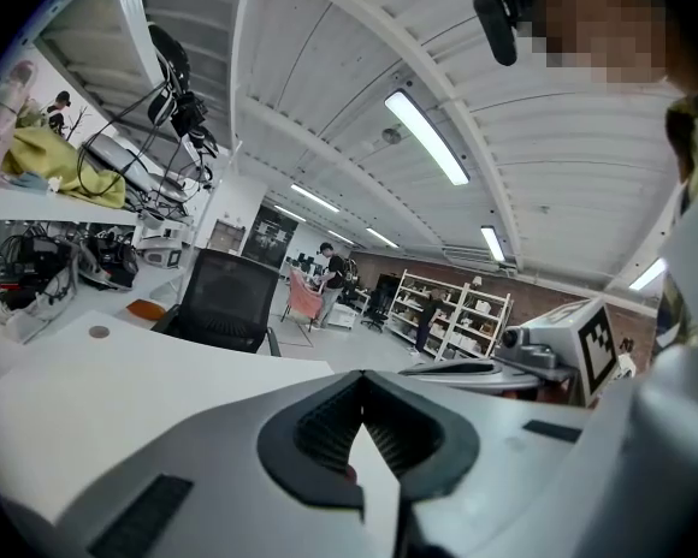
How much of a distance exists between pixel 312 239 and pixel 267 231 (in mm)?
1161

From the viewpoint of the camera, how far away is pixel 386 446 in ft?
0.23

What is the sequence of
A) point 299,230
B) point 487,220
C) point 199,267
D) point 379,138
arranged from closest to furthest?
point 199,267 → point 379,138 → point 487,220 → point 299,230

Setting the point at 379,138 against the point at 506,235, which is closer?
the point at 379,138

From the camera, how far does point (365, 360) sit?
260.4cm

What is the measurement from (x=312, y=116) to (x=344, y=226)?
3.02 metres

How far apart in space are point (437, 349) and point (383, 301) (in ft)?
6.38

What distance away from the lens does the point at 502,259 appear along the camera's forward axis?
2.70m

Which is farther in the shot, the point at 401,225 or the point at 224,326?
the point at 401,225

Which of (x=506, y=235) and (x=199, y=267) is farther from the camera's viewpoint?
(x=506, y=235)

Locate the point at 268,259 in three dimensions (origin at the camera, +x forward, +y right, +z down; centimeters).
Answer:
(445.3, -204.3, -50.8)

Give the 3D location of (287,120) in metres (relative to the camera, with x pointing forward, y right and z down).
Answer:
(2.037, -0.894, -2.229)

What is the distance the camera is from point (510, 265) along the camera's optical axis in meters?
3.01

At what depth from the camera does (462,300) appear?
3.69m

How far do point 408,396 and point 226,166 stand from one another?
2.19m

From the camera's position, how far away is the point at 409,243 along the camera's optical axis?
4.92 m

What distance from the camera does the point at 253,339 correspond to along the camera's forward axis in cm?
96.8

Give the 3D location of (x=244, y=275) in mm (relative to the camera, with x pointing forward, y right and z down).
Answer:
(991, -609, -18)

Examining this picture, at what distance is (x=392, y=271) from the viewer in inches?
214.21

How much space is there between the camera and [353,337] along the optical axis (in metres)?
3.49

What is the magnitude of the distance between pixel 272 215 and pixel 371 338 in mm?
3840

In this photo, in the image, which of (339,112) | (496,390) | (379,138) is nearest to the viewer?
(496,390)

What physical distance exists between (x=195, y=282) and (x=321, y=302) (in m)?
2.30
